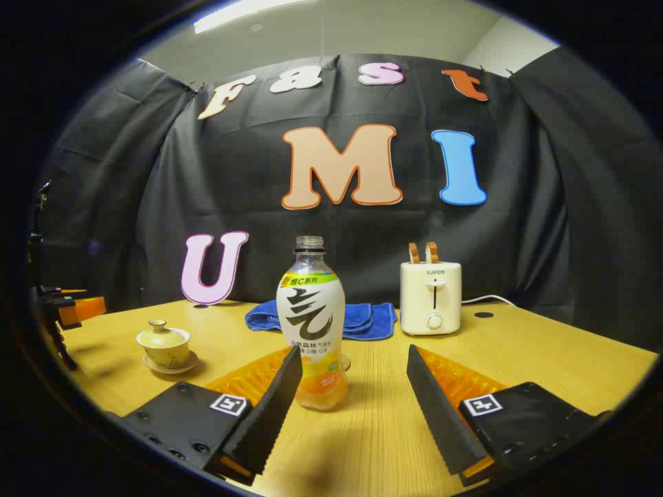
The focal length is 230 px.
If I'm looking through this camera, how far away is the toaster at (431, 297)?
14.3 inches
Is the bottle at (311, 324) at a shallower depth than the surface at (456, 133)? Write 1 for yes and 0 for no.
1
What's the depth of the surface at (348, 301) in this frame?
24.9 inches
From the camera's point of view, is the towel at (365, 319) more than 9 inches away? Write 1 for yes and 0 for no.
1
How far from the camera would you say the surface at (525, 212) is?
18.7 inches
